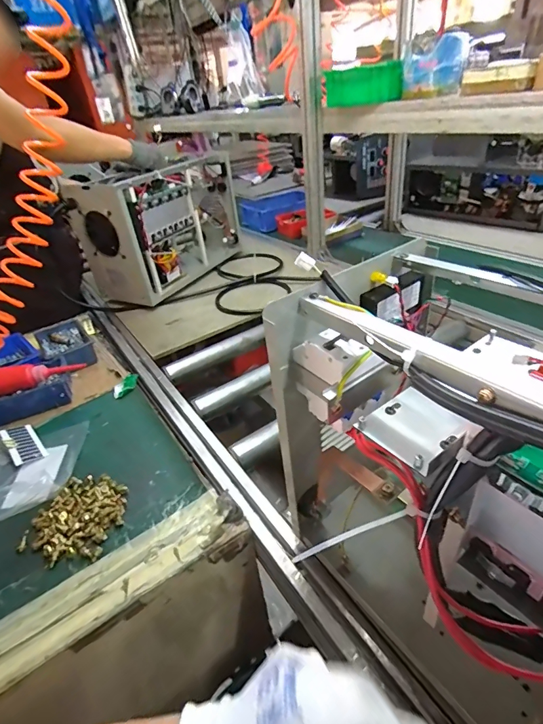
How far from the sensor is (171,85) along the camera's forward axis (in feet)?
7.22

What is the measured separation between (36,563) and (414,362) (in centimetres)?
49.6

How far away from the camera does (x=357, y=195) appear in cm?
188.3

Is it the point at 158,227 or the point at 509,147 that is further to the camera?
the point at 509,147

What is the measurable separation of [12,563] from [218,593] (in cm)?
25.2

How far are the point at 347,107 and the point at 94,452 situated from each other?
0.97 m

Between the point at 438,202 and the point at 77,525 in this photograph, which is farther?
the point at 438,202

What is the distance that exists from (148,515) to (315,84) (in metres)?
1.09

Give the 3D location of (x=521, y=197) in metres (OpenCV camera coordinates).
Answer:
(0.874, -0.578, 1.363)

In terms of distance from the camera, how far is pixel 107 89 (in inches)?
83.30

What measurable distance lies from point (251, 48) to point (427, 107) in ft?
5.64

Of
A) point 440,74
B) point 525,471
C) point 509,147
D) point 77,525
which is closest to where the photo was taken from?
point 525,471

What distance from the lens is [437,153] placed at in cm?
144.5

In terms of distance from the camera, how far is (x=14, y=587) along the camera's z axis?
1.473 feet

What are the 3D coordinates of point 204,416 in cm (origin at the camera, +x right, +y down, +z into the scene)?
(-12.6, 10.3, 73.7)

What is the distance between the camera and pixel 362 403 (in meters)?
0.32

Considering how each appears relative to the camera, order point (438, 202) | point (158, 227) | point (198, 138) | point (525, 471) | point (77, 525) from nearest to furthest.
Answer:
1. point (525, 471)
2. point (77, 525)
3. point (158, 227)
4. point (438, 202)
5. point (198, 138)

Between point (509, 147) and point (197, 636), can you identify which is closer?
point (197, 636)

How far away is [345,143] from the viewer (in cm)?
188.0

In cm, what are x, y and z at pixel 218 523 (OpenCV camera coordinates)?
(-6.5, 19.8, 47.8)

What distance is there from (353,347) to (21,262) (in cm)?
75.1

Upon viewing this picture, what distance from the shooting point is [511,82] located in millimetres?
697

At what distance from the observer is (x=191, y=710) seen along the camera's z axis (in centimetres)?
28.0
